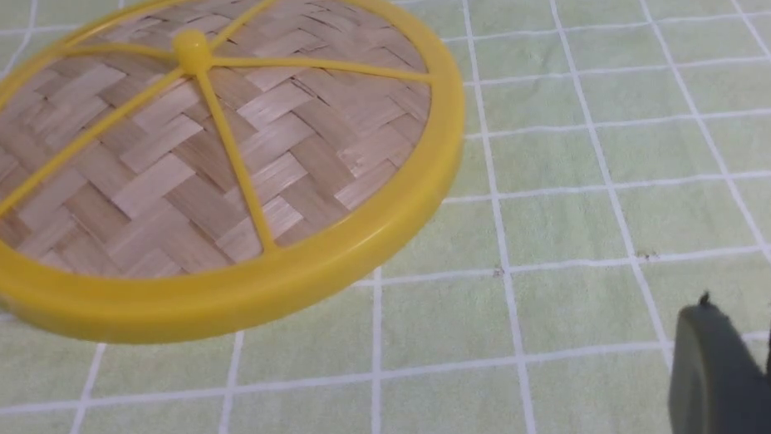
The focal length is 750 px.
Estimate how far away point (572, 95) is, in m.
0.362
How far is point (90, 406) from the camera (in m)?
0.250
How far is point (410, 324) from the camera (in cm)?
26.9
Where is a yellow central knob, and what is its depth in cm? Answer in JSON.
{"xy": [191, 42], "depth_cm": 32.7}
